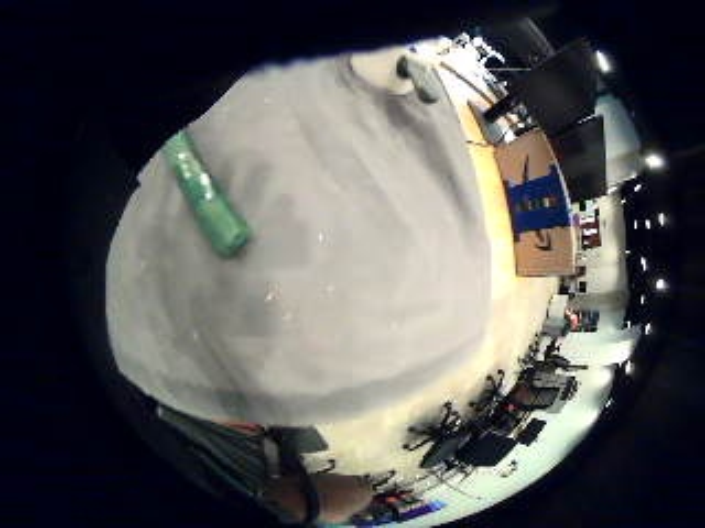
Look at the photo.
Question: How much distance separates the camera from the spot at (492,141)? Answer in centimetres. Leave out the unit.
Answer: 39.2

